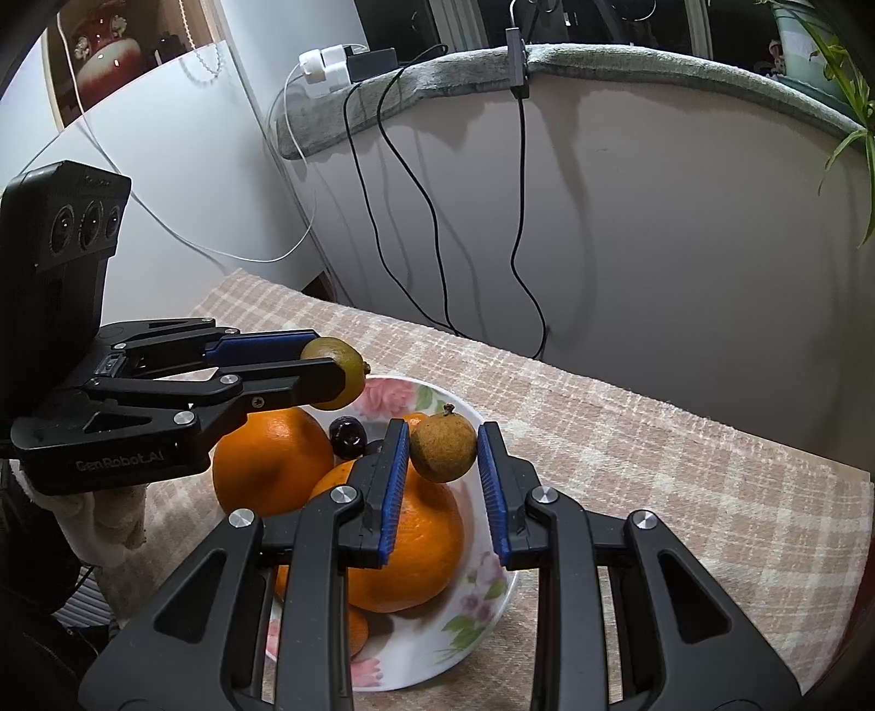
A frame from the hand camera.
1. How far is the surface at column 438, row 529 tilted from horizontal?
54 degrees
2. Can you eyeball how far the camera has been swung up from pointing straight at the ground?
43 degrees
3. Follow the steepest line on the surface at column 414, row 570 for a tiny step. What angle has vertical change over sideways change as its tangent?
48 degrees
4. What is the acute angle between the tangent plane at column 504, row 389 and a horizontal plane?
0 degrees
